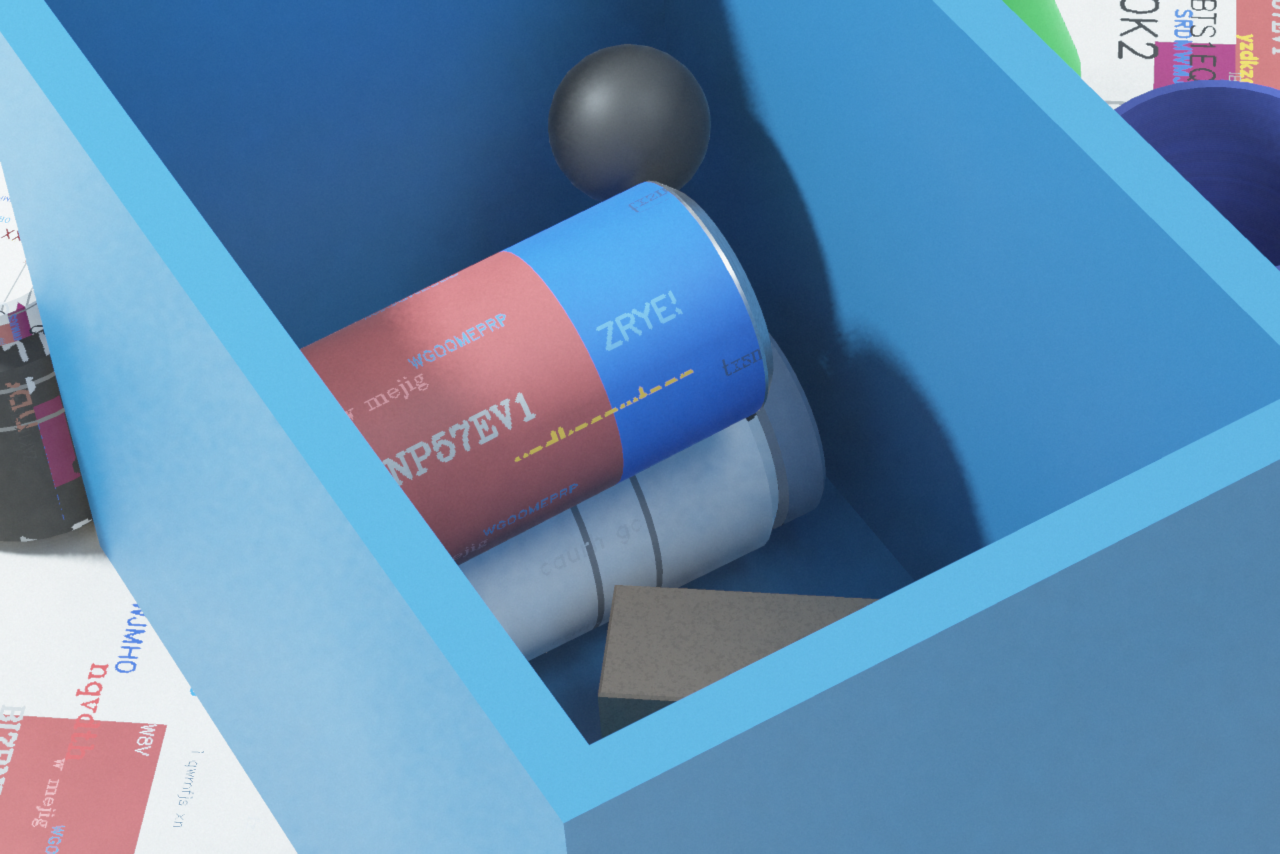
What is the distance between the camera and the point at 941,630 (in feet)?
2.255

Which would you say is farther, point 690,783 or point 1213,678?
point 1213,678

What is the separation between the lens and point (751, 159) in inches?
37.47

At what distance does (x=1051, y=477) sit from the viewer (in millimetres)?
864

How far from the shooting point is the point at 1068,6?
1.135m

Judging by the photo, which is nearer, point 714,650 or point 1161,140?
point 714,650

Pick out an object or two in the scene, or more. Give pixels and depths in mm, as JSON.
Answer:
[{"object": "ball", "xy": [628, 121], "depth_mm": 902}]

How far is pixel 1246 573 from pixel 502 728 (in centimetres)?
16.7

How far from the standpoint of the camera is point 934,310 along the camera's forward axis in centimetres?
88.5

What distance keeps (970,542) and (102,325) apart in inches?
9.29

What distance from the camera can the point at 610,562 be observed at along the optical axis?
3.038ft

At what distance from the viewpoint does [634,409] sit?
868 mm

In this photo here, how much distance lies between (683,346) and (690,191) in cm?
14.3

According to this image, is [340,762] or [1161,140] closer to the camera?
[340,762]

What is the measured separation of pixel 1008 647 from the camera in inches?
27.73

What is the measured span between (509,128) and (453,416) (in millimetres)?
136

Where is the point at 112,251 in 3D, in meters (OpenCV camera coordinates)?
(-0.122, -0.041, 0.812)

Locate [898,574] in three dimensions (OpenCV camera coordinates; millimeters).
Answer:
(72, 41, 977)
